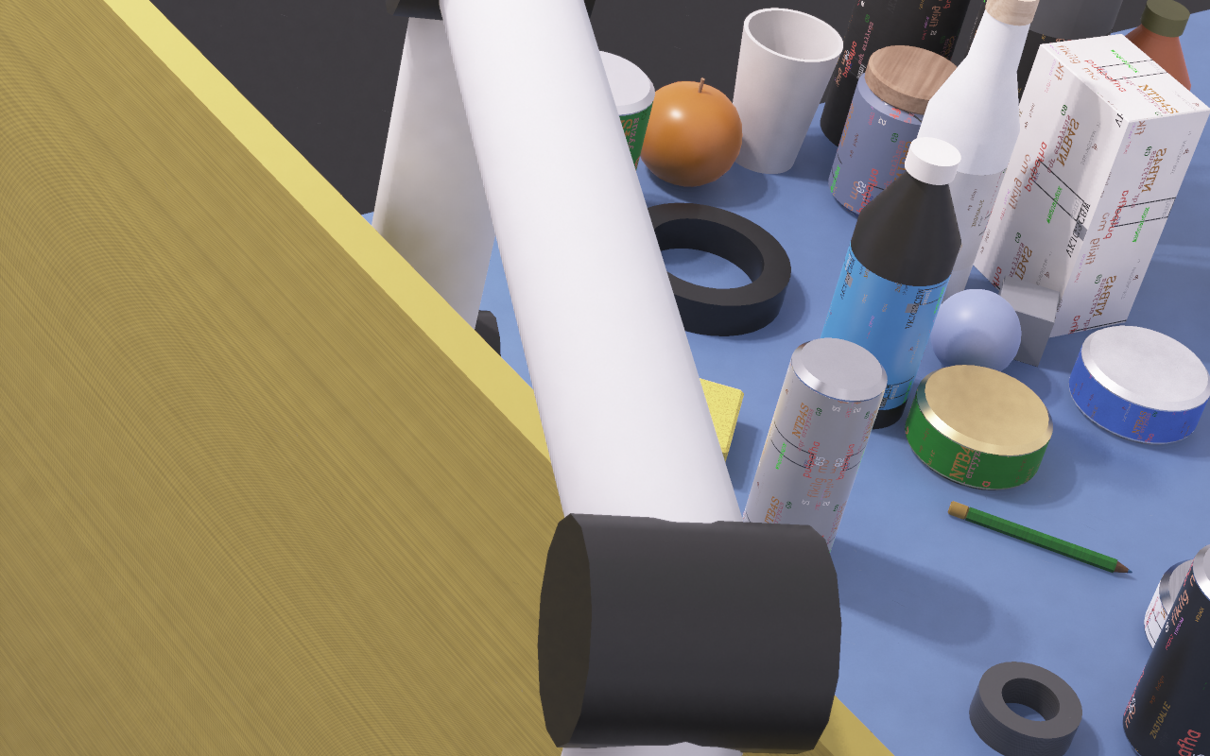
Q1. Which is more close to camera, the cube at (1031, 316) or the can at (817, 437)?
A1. the can

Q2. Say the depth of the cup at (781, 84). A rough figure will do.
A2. 1.7 m

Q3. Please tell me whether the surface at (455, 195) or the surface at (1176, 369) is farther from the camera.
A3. the surface at (1176, 369)

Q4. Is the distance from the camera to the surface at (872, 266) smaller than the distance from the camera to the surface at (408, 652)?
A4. no

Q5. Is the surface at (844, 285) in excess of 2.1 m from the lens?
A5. no

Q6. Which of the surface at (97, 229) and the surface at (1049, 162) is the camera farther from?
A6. the surface at (1049, 162)

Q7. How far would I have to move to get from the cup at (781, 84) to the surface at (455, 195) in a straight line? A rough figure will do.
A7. 0.7 m

